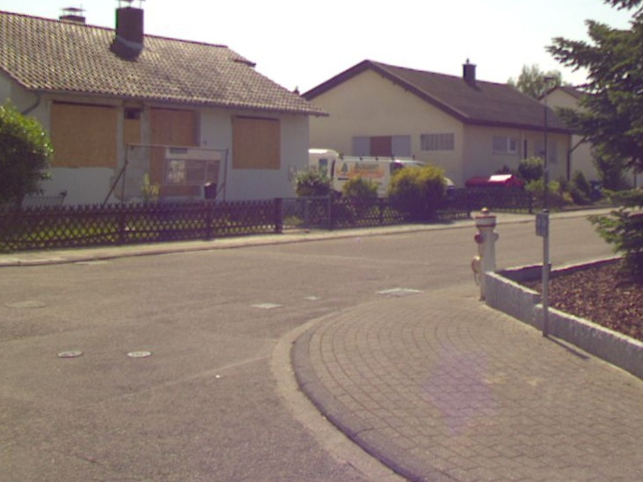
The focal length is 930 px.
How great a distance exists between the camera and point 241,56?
1372 inches

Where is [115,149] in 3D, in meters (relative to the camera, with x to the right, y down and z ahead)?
(-5.54, -2.42, 25.16)

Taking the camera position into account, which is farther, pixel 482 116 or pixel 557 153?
pixel 557 153

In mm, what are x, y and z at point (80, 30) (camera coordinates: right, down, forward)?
(-7669, -6522, 29351)

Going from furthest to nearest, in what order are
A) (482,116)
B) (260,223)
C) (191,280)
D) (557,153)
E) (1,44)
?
(557,153) → (482,116) → (1,44) → (260,223) → (191,280)

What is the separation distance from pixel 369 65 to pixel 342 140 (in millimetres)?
3929

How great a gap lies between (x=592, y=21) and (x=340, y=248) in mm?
7529

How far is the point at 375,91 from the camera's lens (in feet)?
142

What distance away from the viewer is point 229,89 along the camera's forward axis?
2956cm

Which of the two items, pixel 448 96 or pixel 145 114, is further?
pixel 448 96

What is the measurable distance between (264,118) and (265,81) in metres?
3.04

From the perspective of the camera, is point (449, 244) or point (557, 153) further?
point (557, 153)

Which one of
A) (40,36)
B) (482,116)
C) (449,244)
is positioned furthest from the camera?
(482,116)

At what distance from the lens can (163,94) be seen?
25895 millimetres

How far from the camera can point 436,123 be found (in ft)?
136

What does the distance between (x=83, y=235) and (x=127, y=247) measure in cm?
117

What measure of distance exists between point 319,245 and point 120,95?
25.6 feet

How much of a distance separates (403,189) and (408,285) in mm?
16435

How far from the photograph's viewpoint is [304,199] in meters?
26.1

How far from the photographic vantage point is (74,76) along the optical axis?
24.4 metres

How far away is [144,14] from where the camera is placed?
3023cm

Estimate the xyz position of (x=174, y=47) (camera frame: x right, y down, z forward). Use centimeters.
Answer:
(-516, -665, 3251)

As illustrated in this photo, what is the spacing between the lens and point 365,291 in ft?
40.4
